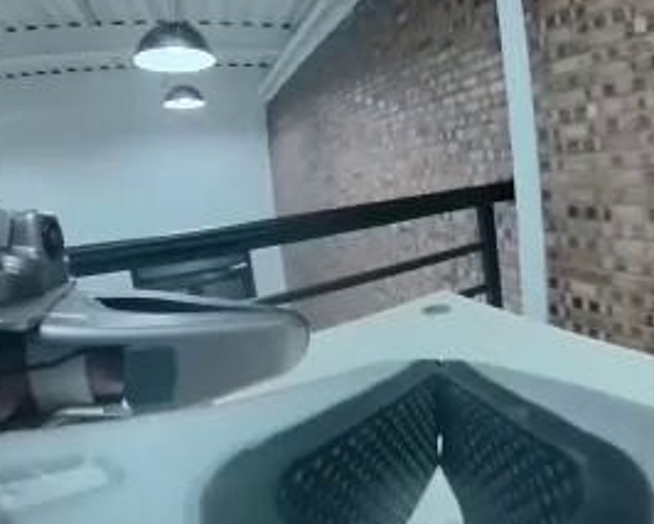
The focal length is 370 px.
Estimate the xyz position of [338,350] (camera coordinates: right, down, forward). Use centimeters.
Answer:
(1.8, 16.7, 72.6)

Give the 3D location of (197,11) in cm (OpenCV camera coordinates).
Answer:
(-152.7, -253.4, 348.4)

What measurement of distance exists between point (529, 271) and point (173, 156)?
17.708ft

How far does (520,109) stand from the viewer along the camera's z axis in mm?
1075

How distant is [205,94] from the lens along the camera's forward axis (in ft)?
17.562

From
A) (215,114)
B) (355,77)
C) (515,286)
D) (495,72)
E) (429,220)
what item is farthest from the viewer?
(215,114)

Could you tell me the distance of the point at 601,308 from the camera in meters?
1.115

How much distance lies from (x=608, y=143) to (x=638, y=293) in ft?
1.702

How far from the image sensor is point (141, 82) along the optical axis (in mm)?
5041

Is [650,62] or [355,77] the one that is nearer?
[650,62]

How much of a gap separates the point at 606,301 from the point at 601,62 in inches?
33.14

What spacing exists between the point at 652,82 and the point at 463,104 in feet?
3.011

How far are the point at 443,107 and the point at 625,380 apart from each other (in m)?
1.611

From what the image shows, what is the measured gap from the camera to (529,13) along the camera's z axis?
105.1 cm

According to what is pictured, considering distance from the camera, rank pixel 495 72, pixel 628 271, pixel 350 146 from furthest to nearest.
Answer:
1. pixel 350 146
2. pixel 495 72
3. pixel 628 271

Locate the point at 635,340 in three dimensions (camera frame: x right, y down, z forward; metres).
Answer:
(1.007, 0.327, 1.005)

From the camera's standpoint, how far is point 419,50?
5.833ft

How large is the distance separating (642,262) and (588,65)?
2.272ft

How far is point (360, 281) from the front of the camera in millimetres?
1225

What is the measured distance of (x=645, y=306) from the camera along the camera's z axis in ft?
3.095

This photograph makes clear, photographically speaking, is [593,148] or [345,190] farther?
[345,190]

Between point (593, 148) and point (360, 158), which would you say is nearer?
point (593, 148)

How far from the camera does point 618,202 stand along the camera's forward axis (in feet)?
3.112
